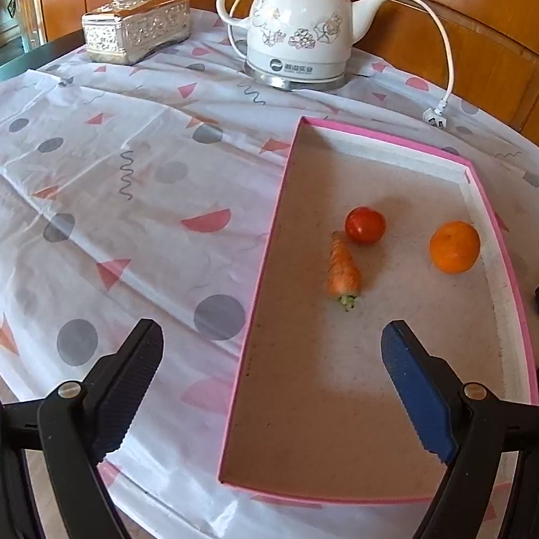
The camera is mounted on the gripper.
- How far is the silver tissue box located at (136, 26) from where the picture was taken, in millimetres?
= 402
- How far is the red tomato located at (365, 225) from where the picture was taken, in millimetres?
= 222
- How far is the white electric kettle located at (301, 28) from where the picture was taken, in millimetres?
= 339
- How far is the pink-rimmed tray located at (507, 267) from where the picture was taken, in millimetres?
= 203
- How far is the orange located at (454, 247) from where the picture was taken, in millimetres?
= 206
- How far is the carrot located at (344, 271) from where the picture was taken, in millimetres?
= 197
